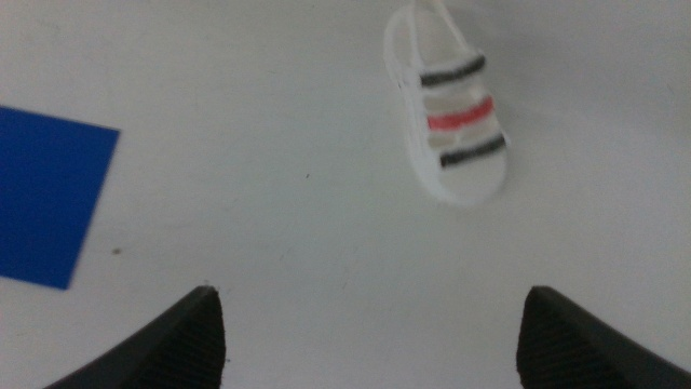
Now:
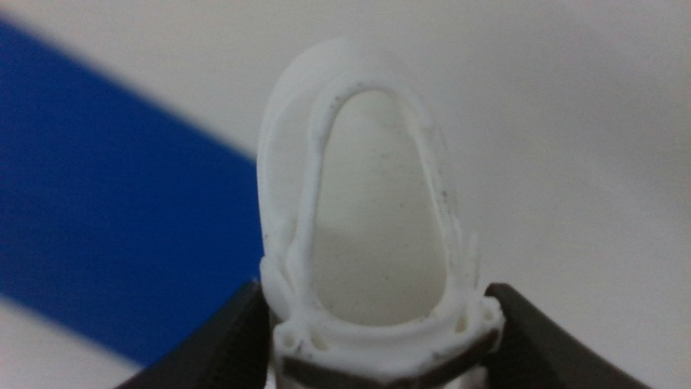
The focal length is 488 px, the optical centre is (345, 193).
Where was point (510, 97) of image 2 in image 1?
[127, 0]
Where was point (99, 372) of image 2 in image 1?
out of view
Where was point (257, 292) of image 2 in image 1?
on the gripper
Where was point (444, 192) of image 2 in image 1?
[99, 73]
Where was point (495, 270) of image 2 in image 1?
[153, 113]
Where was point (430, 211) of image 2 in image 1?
[94, 88]
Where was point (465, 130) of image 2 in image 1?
[102, 29]
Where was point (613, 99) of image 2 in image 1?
out of view
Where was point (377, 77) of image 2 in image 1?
[29, 16]
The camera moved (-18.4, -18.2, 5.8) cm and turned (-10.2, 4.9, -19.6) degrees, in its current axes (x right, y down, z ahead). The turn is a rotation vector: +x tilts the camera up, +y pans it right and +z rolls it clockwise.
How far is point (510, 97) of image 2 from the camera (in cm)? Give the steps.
Same point in image 1: (127, 0)
Lens distortion: small
With the camera's turn undone = (127, 0) rotated by (10.2, -4.9, 19.6) degrees = (155, -201)
Disparity in x = 155 - 510 = -355 px
Pixels from centre = 155 - 345 = -190 px
Depth = (focal length · move right - pixels from centre · move ahead) / disparity = (488 · (-18.4) - (-190) · 5.8) / (-355) = (-8979.2 - (-1102)) / (-355) = -7877.2 / (-355) = 22.2 cm
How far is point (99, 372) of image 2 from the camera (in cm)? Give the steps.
Same point in image 1: out of view, so can't triangulate
Estimated depth ≈ 20.5 cm
